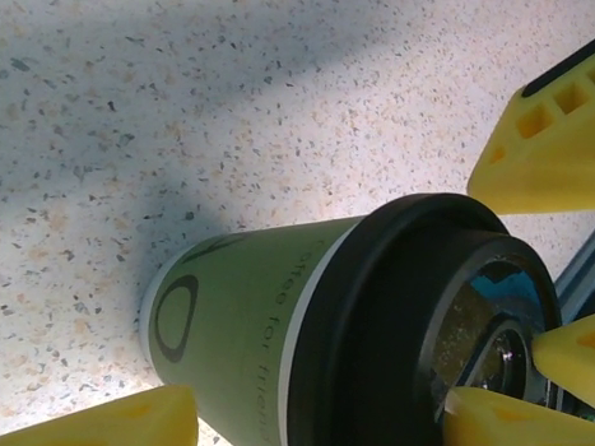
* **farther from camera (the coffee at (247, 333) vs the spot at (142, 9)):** the spot at (142, 9)
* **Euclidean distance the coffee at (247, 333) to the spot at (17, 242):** 8.8 cm
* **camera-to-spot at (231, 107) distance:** 20.5 cm
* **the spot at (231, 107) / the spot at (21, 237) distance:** 9.3 cm
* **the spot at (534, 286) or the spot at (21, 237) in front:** the spot at (534, 286)
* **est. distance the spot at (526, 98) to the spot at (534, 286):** 6.7 cm
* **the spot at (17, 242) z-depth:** 15.4 cm
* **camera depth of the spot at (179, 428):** 8.4 cm
